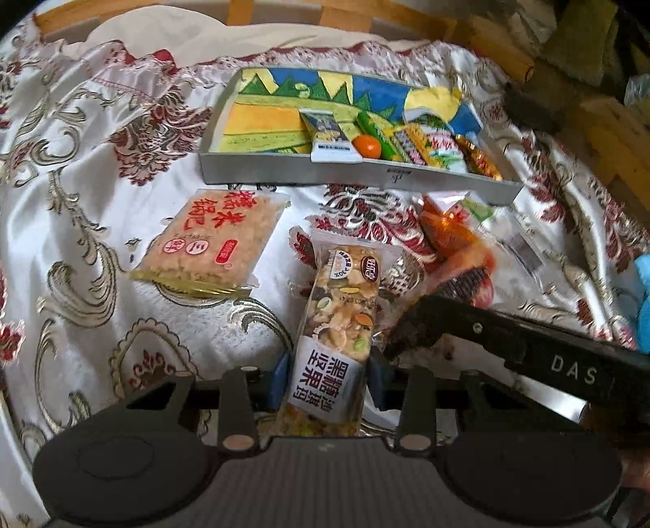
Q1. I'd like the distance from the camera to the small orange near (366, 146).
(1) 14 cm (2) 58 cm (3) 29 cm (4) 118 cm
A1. (3) 29 cm

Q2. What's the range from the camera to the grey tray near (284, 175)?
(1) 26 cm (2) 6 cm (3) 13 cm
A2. (1) 26 cm

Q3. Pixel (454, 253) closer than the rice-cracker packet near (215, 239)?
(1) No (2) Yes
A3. (1) No

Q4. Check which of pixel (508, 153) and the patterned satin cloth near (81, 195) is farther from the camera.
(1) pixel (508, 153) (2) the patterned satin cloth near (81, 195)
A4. (1) pixel (508, 153)

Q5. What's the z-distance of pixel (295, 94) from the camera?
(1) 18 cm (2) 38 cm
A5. (2) 38 cm

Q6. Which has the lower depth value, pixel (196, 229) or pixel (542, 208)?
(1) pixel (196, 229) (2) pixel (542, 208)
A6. (1) pixel (196, 229)

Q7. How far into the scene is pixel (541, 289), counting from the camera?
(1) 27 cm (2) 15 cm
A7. (1) 27 cm

